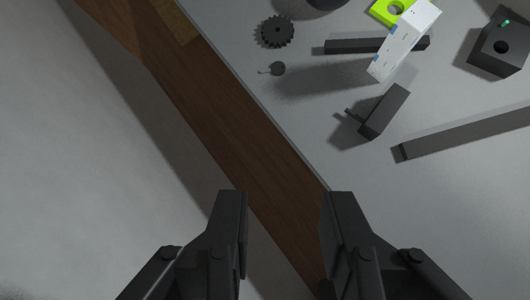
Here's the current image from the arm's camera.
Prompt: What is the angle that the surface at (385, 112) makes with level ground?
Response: 0°

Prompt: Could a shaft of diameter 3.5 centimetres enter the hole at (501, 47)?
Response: no

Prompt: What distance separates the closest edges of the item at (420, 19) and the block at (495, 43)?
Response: 10.1 centimetres

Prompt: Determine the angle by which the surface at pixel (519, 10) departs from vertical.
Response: 0°

